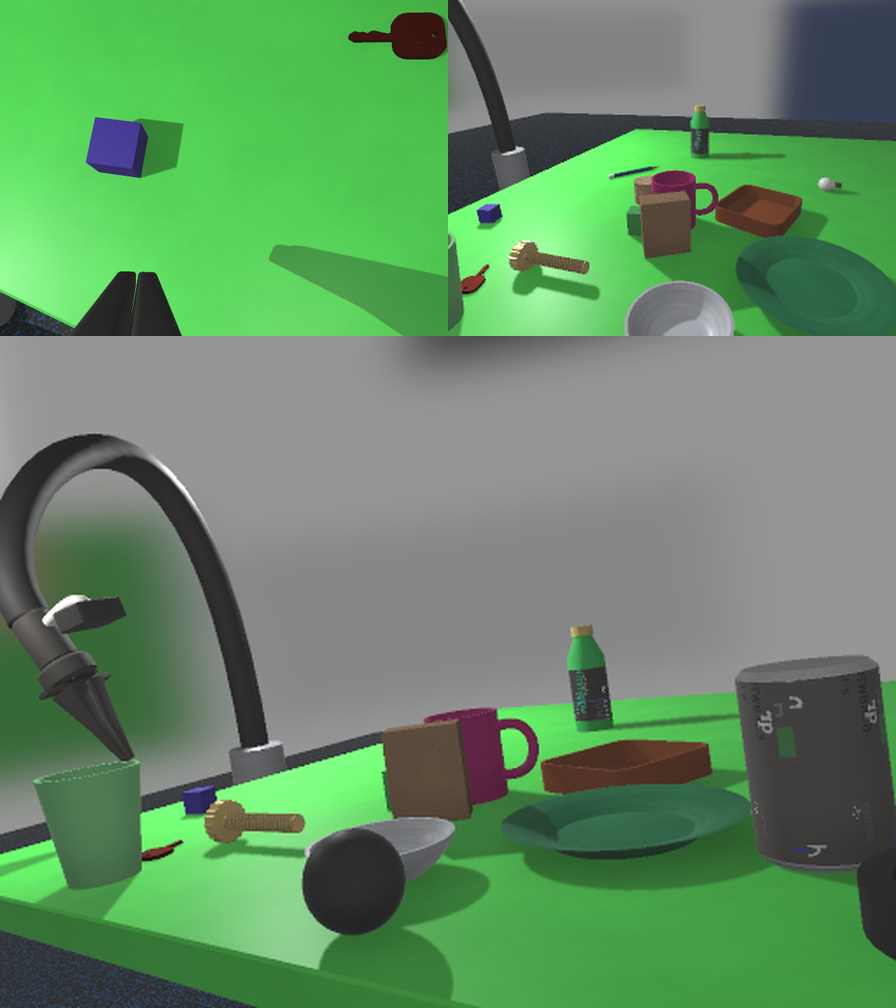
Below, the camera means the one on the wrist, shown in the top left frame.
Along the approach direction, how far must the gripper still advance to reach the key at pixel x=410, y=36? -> ~0.104 metres
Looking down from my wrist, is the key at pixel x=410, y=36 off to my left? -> No
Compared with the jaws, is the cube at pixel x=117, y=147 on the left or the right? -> Left
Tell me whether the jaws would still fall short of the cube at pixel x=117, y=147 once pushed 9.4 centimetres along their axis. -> No
